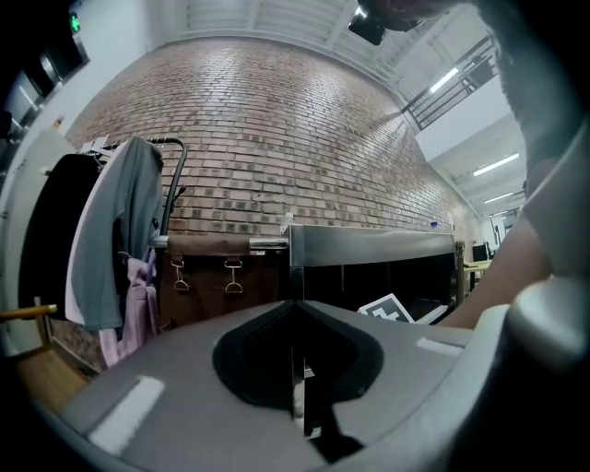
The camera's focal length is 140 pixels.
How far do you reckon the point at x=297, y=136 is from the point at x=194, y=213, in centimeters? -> roughly 83.6cm
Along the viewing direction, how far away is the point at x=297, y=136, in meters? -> roughly 0.884m
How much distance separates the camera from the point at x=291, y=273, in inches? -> roughly 9.3in
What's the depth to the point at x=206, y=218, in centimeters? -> roughly 61.6cm
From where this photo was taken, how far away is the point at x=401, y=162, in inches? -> roughly 51.9in
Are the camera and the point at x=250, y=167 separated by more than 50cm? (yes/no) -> yes
